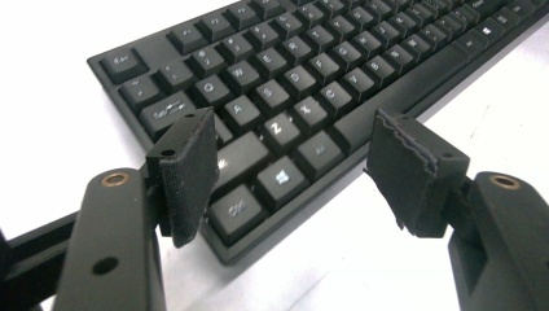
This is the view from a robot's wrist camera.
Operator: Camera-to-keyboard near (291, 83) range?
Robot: 14.8 centimeters
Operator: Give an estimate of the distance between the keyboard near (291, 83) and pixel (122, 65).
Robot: 8.6 centimeters
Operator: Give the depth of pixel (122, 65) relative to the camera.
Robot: 14.0 centimeters
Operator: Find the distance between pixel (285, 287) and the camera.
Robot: 11.9 centimeters
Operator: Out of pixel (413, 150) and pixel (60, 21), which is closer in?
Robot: Pixel (413, 150)
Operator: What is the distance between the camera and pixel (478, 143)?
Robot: 17.0 centimeters
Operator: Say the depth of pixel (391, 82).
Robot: 16.8 centimeters
